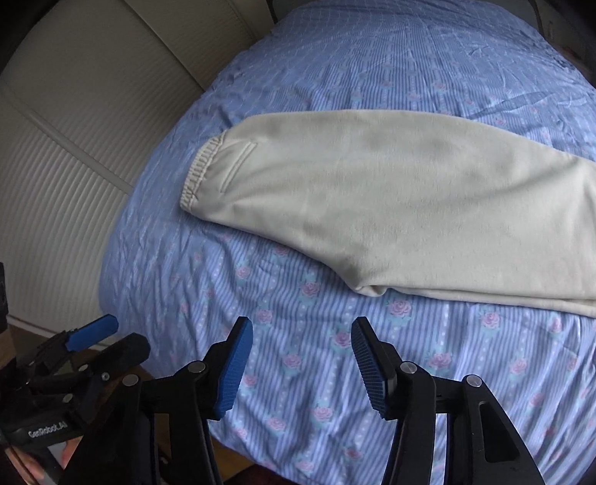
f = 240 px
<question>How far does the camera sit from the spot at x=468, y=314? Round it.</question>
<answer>The spot at x=468, y=314 sits about 18cm away.</answer>
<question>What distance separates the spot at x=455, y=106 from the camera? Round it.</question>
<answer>The spot at x=455, y=106 sits about 28cm away.</answer>
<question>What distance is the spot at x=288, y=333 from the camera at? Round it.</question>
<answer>Maybe 26cm.</answer>
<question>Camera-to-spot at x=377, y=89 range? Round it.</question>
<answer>Roughly 35cm.</answer>
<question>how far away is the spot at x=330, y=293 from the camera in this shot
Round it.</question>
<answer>25cm from the camera.</answer>
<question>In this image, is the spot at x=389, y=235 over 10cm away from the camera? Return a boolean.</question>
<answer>True</answer>
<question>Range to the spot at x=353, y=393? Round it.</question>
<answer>About 20cm from the camera.</answer>
